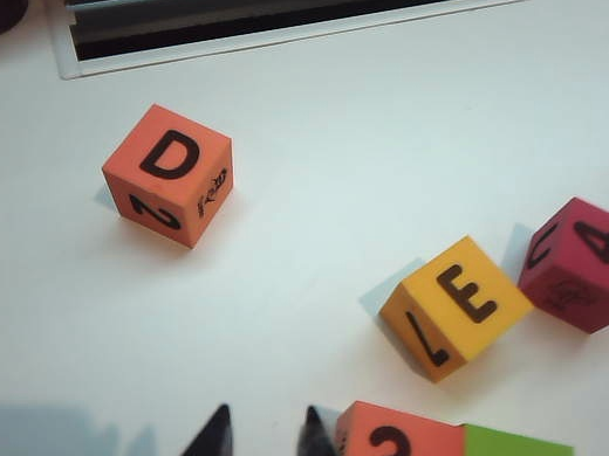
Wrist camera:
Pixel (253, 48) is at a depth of 40.6cm.
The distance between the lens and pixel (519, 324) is 32.0cm.
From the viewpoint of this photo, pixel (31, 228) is 31.8cm away.
